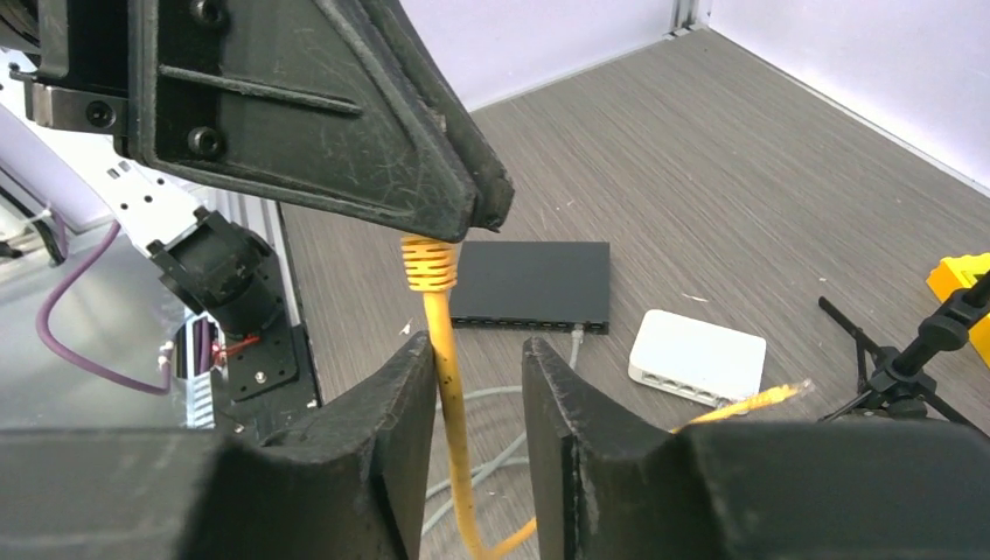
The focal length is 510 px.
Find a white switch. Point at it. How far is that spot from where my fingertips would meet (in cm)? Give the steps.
Where the fingertips would meet: pixel (478, 347), depth ~ 14.9 cm
White switch: pixel (698, 356), depth ~ 43.0 cm
Forward = object depth - fingertip depth = 43.0 - 14.9 = 28.1 cm
Right of the fingertips ~ 18.2 cm
Down from the fingertips ~ 4.2 cm
Straight-line distance = sqrt(forward**2 + right**2 + down**2) = sqrt(28.1**2 + 18.2**2 + 4.2**2) = 33.7 cm
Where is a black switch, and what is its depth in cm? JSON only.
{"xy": [531, 286], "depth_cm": 50.4}
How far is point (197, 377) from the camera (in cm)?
52.8
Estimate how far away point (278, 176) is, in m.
0.12
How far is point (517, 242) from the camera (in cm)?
54.4
